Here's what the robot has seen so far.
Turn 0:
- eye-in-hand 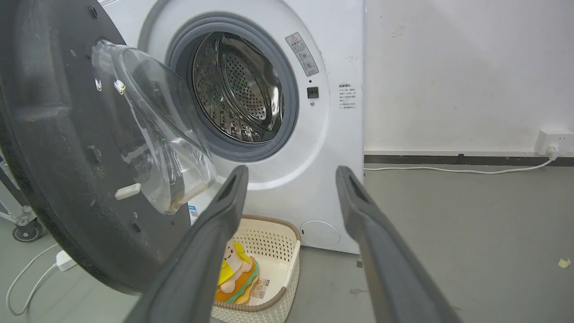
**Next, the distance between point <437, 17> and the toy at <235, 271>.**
Roughly 98.9 cm.

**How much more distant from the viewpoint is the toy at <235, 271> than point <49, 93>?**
About 37.4 cm.

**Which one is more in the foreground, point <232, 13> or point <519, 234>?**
Point <232, 13> is closer.

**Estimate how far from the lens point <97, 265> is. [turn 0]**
19.7 cm.

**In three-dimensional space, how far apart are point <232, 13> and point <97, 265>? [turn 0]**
Around 44.4 cm.

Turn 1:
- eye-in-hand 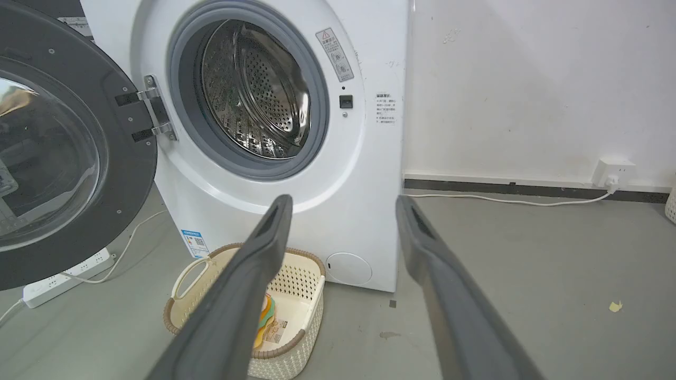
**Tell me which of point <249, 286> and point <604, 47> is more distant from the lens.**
That would be point <604, 47>.

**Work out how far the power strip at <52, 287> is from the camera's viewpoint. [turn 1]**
Depth: 73.4 cm.

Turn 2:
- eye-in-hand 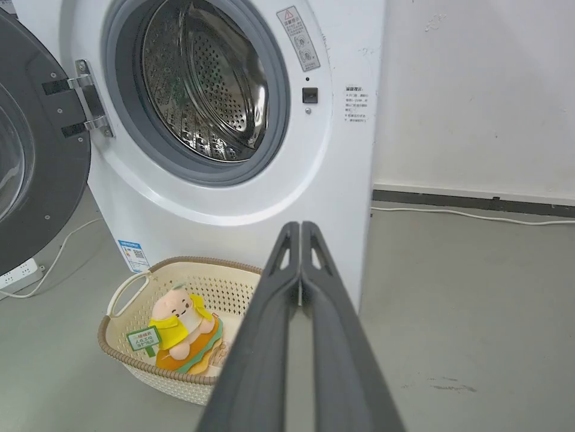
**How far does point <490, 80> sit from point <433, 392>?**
Just about 77.7 cm.

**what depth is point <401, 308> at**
Its depth is about 68.3 cm.

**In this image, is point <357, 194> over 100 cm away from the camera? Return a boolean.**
false

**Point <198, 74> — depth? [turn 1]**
Somewhere near 55.4 cm.

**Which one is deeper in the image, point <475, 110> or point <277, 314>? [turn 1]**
That's point <475, 110>.

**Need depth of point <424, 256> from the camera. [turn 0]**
Somewhere near 59.9 cm.

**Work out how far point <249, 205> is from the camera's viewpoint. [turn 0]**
Approximately 63.7 cm.

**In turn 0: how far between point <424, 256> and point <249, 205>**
I get 50.8 cm.

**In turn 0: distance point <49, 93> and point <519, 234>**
About 101.1 cm, straight-line.

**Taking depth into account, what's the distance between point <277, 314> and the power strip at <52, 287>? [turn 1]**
My estimate is 72.1 cm.

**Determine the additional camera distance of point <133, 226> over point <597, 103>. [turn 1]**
26.4 cm, approximately.

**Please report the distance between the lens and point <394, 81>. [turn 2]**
It's 83.2 cm away.

